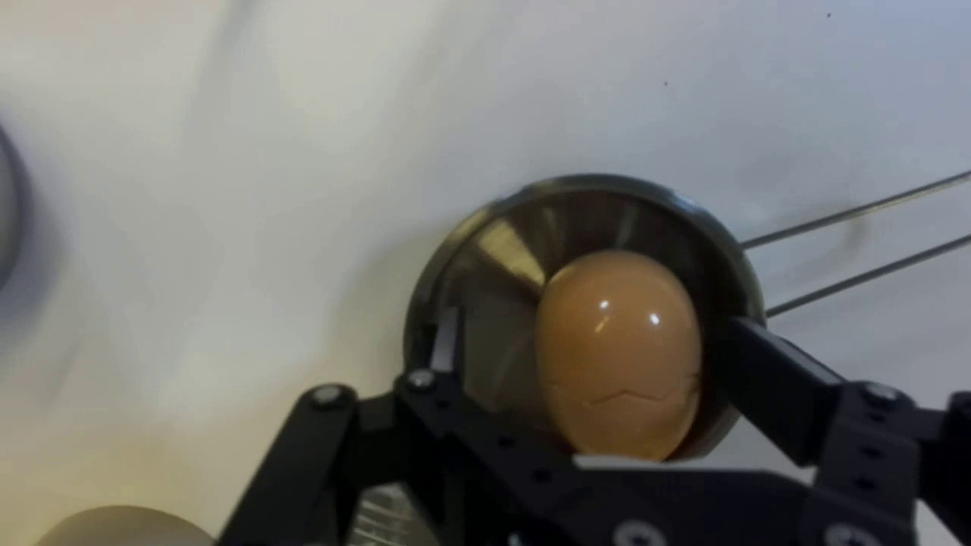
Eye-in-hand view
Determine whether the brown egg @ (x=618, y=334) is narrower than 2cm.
no
